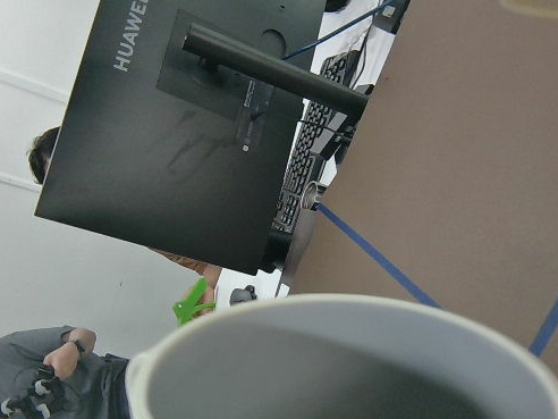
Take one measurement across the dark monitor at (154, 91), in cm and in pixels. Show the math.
True size ~ 31.1 cm
Opposite edges: (79, 71), (293, 129)
Apparent size = sqrt((293 - 79)**2 + (129 - 71)**2) = 222 px
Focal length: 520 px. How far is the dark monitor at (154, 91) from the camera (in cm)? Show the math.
Depth = focal length * true size / apparent size = 520 * 31.1 / 222 = 72.8 cm
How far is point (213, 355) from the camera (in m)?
0.134
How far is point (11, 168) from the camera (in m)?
2.362
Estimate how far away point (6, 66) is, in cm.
222.6
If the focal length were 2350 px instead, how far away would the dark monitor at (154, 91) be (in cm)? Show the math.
Depth = focal length * true size / apparent size = 2350 * 31.1 / 222 = 329.2 cm
